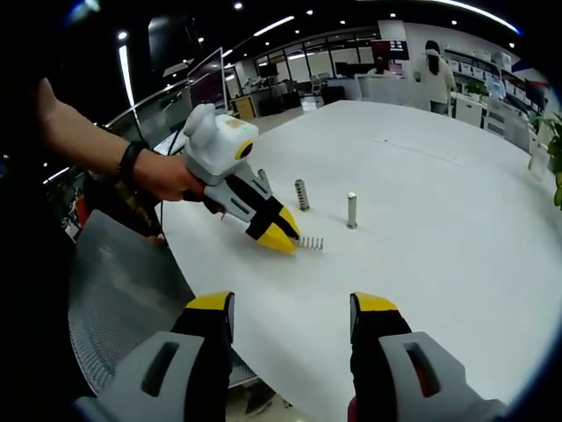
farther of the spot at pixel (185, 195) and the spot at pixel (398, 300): The spot at pixel (185, 195).
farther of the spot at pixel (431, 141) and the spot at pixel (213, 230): The spot at pixel (431, 141).
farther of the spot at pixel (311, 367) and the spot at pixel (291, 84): The spot at pixel (291, 84).
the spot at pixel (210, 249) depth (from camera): 30.4 centimetres.
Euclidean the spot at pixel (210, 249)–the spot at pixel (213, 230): 4.5 centimetres.
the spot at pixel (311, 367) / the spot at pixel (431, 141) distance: 63.1 centimetres.
